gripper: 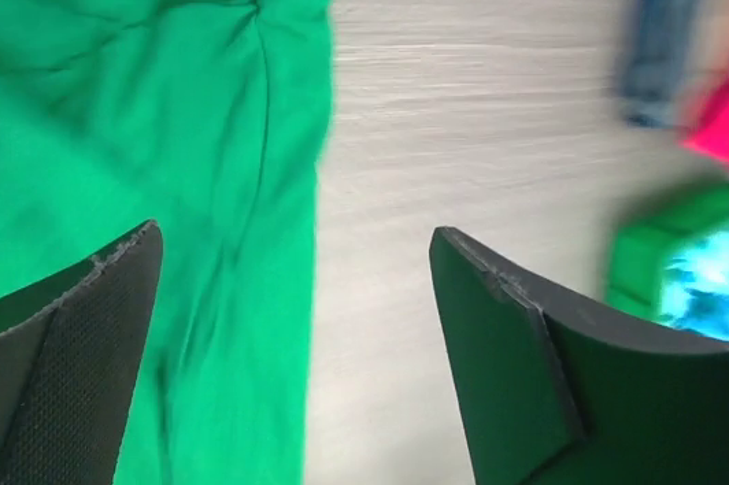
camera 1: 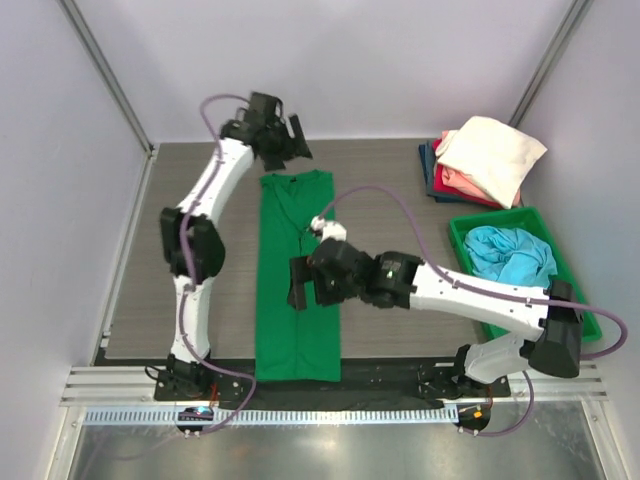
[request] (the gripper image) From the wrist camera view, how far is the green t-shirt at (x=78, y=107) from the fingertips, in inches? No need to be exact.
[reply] 6 inches
